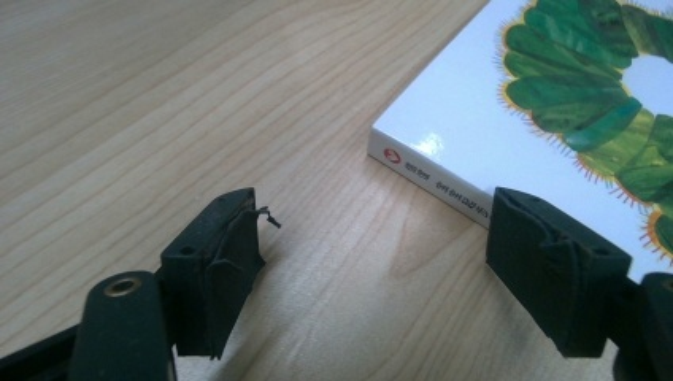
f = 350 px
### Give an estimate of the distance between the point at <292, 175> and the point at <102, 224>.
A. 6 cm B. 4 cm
A. 6 cm

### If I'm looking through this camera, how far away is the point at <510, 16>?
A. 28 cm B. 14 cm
B. 14 cm

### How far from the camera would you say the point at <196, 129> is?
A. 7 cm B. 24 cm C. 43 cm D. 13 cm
D. 13 cm

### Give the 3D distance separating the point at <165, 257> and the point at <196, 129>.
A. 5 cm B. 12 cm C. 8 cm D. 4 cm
C. 8 cm

